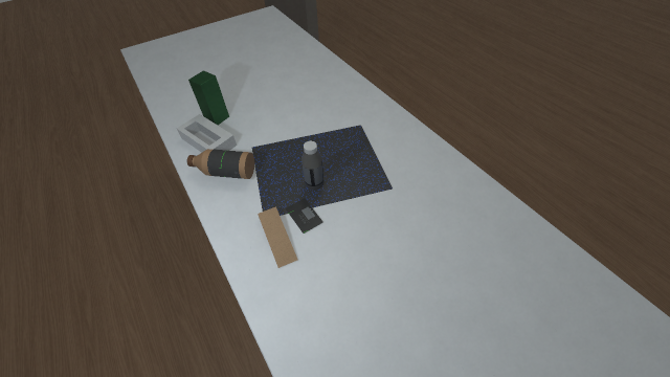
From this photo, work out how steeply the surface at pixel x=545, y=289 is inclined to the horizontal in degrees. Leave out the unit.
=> 0
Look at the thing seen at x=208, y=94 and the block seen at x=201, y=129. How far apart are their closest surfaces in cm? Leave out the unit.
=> 1.3
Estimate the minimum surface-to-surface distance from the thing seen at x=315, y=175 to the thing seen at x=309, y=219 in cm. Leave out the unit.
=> 3.1
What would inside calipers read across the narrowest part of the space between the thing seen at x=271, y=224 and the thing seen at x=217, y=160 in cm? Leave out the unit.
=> 11.3
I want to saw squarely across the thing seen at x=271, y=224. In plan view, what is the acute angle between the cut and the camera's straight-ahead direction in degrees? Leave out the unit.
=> 65
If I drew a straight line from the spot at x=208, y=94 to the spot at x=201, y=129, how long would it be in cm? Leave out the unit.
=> 10.5
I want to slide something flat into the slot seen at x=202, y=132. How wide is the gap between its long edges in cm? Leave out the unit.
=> 4.0
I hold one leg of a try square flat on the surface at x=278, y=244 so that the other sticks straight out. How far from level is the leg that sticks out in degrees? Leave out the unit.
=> 82
